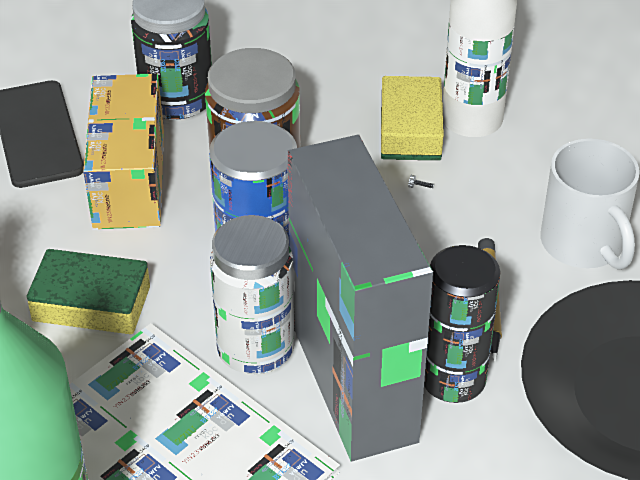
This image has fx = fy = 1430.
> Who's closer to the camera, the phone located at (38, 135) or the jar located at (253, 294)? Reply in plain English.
Of the phone located at (38, 135) and the jar located at (253, 294), the camera is closer to the jar.
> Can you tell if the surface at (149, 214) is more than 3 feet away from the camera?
yes
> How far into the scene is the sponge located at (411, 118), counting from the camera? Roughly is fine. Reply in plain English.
The camera's distance to the sponge located at (411, 118) comes out to 4 feet.
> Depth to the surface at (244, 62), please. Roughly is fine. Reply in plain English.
The surface at (244, 62) appears at a camera distance of 4 feet.
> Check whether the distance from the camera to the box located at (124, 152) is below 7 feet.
yes
